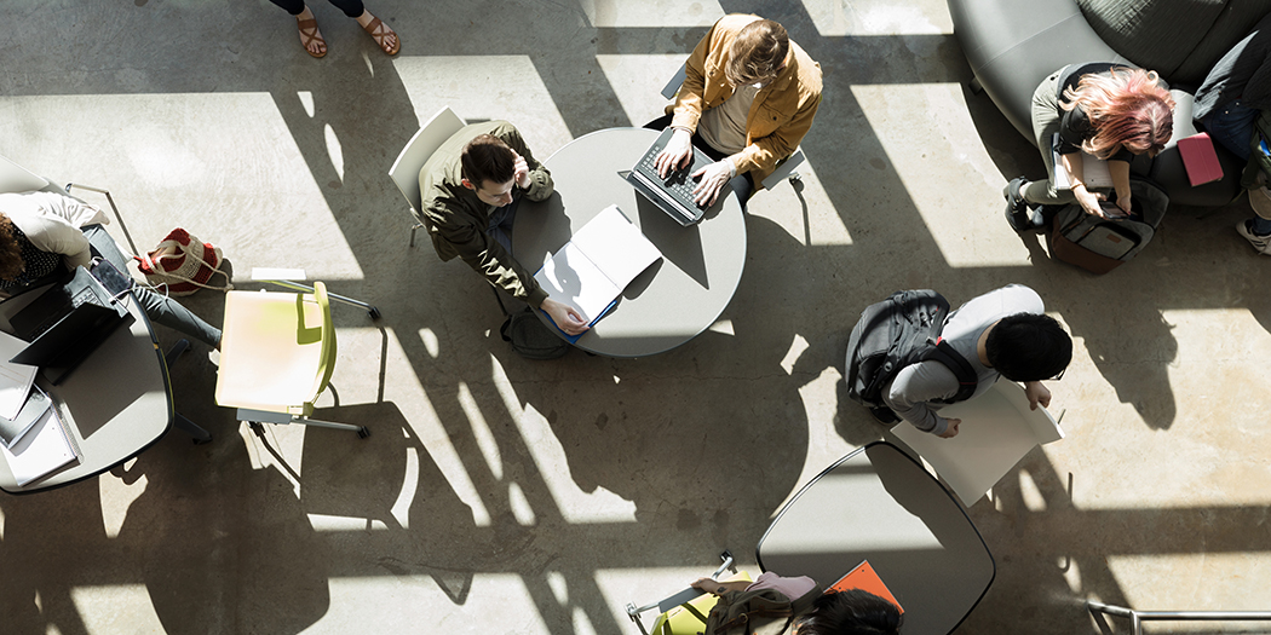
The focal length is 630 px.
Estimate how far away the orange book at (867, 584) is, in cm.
239.6
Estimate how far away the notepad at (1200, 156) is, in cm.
310.5
